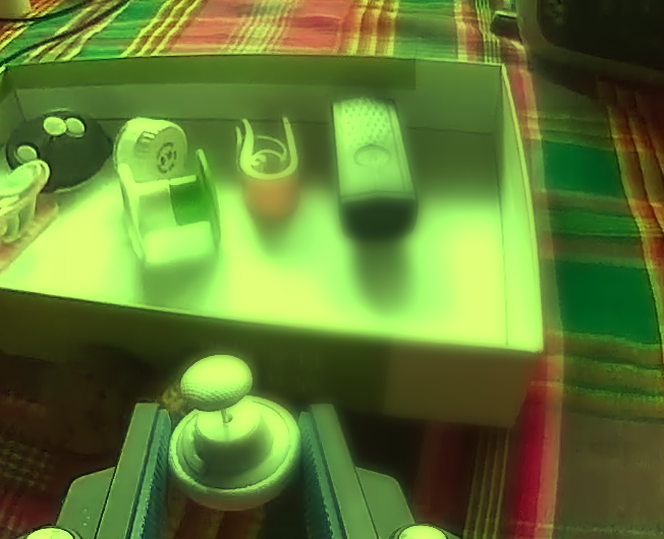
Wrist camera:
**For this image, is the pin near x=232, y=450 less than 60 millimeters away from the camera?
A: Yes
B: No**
B

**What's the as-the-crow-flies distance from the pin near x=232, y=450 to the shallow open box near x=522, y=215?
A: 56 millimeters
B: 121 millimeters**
B

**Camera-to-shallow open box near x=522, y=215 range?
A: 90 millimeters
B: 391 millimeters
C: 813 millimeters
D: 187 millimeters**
D

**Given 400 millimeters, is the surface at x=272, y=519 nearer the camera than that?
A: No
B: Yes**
B

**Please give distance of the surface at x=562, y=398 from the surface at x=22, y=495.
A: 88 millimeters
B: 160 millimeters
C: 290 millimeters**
B

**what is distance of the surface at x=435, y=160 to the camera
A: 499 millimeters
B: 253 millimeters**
B

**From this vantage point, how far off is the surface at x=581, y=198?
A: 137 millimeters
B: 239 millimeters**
B

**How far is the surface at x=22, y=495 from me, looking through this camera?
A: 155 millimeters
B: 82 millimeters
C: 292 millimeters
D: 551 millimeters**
A

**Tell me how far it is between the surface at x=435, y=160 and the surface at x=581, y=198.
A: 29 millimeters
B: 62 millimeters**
B

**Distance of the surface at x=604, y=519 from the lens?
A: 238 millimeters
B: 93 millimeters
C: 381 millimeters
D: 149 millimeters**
D

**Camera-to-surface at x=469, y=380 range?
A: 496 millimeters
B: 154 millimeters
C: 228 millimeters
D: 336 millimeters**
B

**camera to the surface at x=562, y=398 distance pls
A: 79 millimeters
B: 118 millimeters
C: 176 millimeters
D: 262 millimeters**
C

